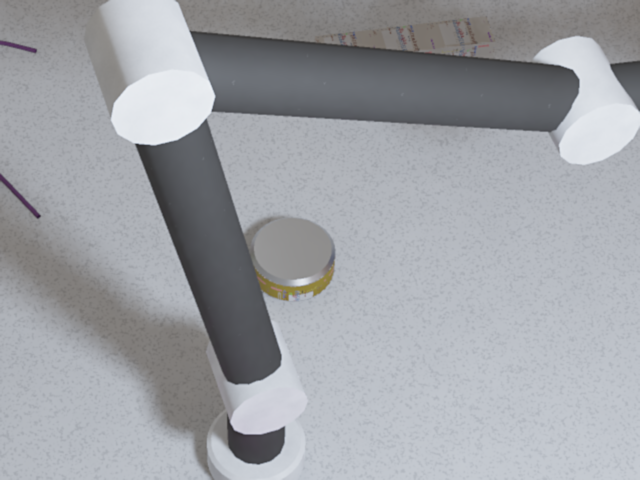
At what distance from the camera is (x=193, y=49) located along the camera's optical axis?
1.079 metres

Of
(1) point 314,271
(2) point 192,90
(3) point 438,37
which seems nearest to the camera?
(2) point 192,90

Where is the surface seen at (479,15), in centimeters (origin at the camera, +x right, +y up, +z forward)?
(18.2, 25.6, 190.6)

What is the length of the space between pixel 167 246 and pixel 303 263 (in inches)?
5.84

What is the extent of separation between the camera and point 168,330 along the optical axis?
1.628m

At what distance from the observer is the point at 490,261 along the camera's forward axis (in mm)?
1693

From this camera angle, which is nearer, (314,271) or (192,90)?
(192,90)

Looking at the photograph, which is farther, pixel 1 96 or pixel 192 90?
pixel 1 96

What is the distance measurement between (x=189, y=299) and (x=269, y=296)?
79 mm

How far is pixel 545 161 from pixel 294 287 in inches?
12.96

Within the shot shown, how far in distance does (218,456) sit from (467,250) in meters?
0.362

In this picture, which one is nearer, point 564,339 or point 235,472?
point 235,472

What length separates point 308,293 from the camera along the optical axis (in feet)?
5.392

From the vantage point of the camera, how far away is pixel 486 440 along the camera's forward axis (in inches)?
61.60

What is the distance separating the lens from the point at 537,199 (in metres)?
1.744

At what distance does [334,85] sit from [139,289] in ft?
1.855

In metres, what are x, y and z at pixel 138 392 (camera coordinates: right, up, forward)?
(-0.172, -0.145, 1.584)

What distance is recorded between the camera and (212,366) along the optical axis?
1.433m

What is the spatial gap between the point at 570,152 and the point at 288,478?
16.37 inches

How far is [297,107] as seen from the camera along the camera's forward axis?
1143 mm

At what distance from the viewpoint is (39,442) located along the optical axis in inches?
60.93

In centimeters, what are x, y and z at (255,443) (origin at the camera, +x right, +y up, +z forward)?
(-5.7, -17.9, 147.1)

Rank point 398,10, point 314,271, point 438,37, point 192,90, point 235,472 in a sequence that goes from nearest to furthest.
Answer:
1. point 192,90
2. point 235,472
3. point 314,271
4. point 438,37
5. point 398,10
